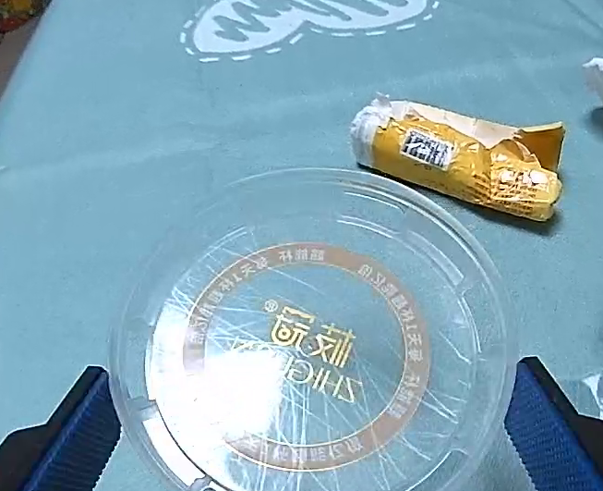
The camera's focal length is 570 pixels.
the spot at pixel (463, 185) to the spot at pixel (246, 428) depth separation: 9.9 centimeters.
z offset the spot at pixel (559, 324) from the spot at pixel (386, 269): 5.2 centimeters.
depth at the spot at pixel (189, 355): 12.3 centimeters.
viewer distance to the spot at pixel (63, 100): 30.7 centimeters.
camera range to the spot at pixel (341, 137): 25.8 centimeters.
